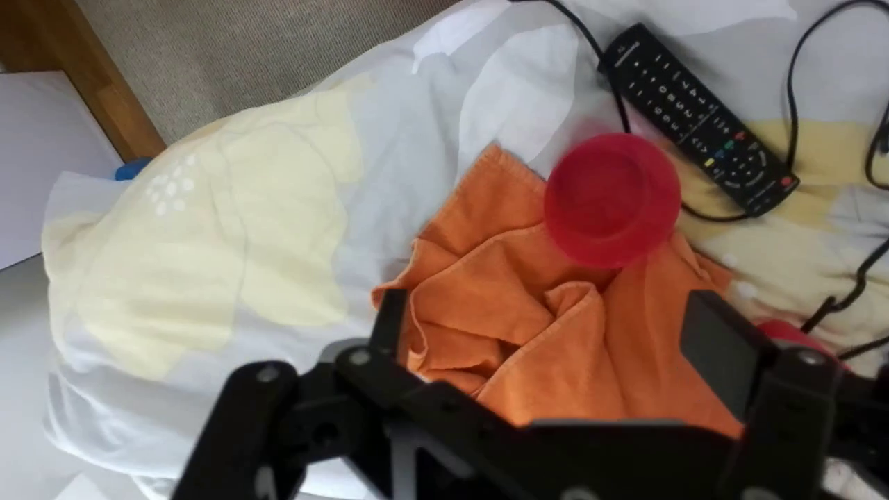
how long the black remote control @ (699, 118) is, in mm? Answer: Around 212 mm.
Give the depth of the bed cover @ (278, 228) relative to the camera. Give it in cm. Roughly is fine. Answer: Around 50 cm.
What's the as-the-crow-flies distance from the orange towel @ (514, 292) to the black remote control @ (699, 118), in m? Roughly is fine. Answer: Around 0.22 m.
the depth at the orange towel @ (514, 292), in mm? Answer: Around 495 mm.
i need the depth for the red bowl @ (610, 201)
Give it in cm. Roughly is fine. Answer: Around 49 cm.
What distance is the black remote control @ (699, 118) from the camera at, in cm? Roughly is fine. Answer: Around 44 cm.
